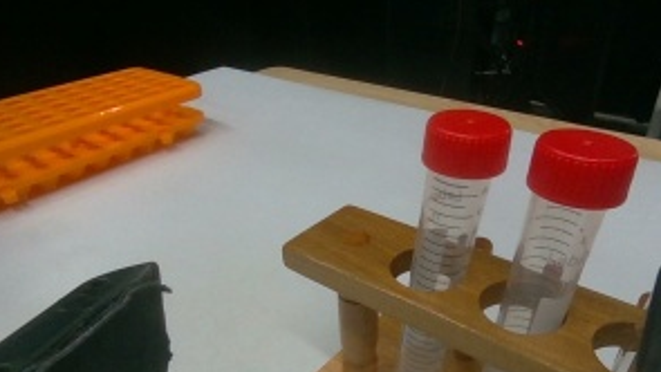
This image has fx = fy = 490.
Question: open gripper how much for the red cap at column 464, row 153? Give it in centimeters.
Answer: Measured across, the red cap at column 464, row 153 comes to 2.0 cm.

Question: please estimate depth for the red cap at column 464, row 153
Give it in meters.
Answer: The estimated depth of the red cap at column 464, row 153 from the camera is 0.112 m.

